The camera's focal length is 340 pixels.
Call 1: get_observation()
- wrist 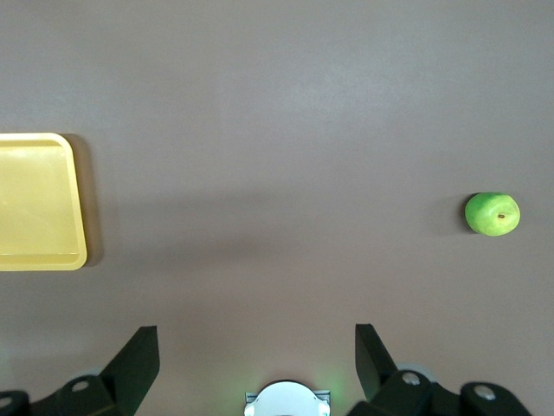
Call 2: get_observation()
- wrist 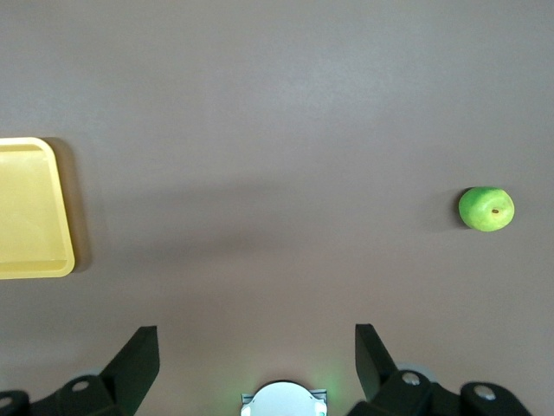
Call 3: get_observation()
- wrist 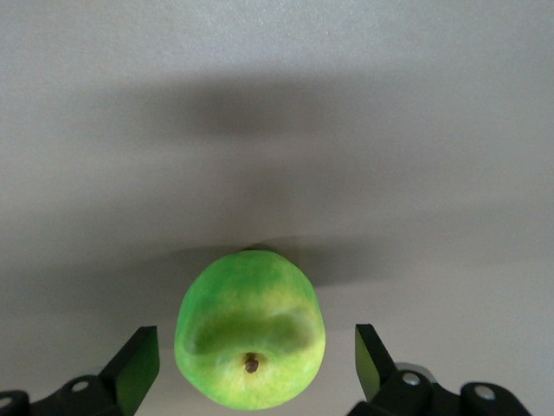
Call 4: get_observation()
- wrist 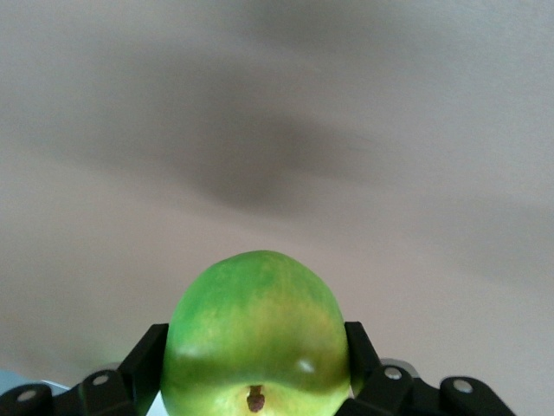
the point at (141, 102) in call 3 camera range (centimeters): 17
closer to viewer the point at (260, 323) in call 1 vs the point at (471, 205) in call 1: point at (471, 205) in call 1
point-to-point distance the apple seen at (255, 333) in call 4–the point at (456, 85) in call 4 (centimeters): 23
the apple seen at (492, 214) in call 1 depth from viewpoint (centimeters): 57
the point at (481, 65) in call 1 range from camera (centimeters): 58
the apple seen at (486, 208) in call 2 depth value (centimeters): 56
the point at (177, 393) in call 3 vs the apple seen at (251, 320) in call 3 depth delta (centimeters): 10
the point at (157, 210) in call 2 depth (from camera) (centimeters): 64
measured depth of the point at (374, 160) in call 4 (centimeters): 29
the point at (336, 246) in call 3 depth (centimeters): 21
